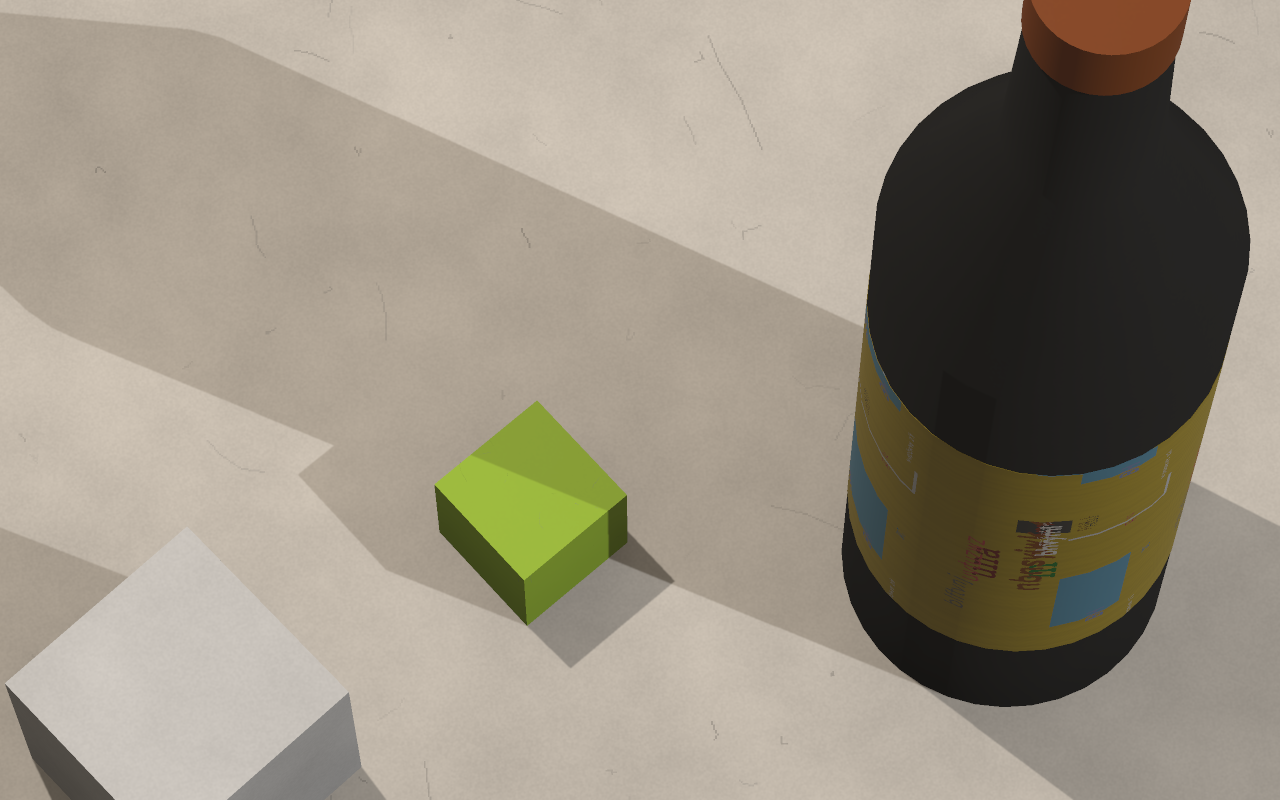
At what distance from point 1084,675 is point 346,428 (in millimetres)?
185

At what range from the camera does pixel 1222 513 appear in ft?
3.947

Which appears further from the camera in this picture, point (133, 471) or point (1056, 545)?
point (133, 471)

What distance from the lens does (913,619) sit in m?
1.153

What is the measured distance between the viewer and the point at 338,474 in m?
1.207

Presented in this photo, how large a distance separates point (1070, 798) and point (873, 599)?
0.216 feet

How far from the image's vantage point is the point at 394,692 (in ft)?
3.894

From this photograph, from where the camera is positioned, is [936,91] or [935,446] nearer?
[935,446]

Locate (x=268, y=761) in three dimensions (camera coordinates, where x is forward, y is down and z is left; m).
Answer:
(1.124, 0.080, 0.082)

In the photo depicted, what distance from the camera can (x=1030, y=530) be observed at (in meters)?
1.076

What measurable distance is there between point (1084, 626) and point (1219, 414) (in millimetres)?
94

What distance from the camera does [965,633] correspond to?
1143 mm

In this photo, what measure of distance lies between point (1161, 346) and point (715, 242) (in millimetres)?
240

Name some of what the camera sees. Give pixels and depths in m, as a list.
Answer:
- block (184, 694): 1.129 m

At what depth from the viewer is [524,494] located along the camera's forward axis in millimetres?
1171

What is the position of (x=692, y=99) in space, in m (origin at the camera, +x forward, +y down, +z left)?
(1.244, -0.074, -0.013)

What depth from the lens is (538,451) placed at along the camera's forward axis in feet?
3.856

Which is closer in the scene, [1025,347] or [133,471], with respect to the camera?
[1025,347]
